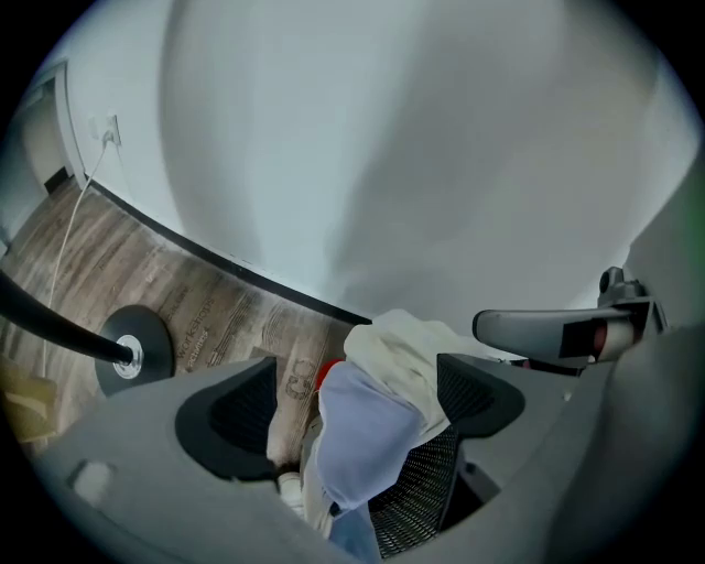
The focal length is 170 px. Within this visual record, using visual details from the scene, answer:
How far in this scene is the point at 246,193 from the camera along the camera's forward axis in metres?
0.238

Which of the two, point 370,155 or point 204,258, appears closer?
point 370,155

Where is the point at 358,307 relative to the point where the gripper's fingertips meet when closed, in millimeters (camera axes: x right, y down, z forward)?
(6, 30, 343)

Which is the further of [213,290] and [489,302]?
[213,290]

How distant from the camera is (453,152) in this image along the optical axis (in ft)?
0.495

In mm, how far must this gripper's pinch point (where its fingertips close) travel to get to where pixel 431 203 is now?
211

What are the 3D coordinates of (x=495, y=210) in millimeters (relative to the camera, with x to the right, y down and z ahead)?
(206, -98, 187)

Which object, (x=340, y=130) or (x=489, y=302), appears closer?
(x=340, y=130)

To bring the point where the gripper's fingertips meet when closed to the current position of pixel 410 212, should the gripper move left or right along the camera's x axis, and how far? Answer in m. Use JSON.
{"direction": "right", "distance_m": 0.075}

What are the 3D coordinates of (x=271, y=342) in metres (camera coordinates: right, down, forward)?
(-0.229, 0.179, 0.414)

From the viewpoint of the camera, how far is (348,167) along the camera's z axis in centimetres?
19.2

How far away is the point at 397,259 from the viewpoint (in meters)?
0.297

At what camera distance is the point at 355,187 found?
0.695 feet

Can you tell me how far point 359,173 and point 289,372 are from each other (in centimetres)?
48.3

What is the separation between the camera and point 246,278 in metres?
0.441

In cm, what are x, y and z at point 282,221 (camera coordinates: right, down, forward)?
(-12.9, -10.2, 27.6)

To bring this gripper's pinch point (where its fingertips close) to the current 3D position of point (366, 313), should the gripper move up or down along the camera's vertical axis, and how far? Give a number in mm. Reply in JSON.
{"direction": "down", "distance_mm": 49}

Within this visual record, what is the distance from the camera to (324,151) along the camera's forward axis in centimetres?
17.9

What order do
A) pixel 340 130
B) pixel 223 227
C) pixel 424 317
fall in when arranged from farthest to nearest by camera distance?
pixel 424 317
pixel 223 227
pixel 340 130

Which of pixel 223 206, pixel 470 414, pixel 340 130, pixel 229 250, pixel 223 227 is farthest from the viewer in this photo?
pixel 229 250

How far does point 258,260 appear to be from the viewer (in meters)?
0.374

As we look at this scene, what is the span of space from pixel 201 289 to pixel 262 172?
39.9 cm

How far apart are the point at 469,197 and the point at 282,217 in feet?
0.975

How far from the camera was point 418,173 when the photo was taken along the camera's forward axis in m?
0.181

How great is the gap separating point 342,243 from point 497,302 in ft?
1.307

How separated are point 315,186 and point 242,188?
137mm

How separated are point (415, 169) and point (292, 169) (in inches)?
6.60
